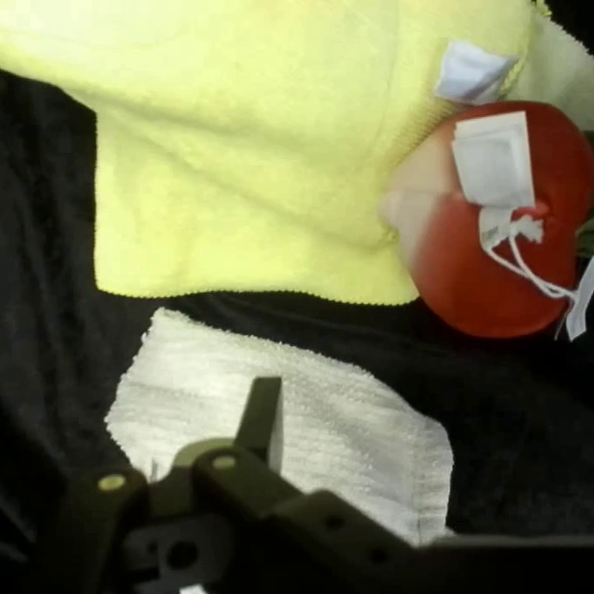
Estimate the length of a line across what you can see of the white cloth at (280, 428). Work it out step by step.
Actual size ≈ 14.9 cm
Endpoints: (120, 381), (450, 478)
Apparent size = √((450 − 120)² + (478 − 381)²) = 344 px
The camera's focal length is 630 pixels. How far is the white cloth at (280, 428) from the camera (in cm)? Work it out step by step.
Distance from the camera = focal length × actual size ÷ apparent size = 630 × 14.9 ÷ 344 = 27.3 cm
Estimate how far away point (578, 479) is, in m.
0.29
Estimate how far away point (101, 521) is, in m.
0.10
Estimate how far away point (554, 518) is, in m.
0.30
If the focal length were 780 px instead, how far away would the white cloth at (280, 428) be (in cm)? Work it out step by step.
Distance from the camera = focal length × actual size ÷ apparent size = 780 × 14.9 ÷ 344 = 33.8 cm
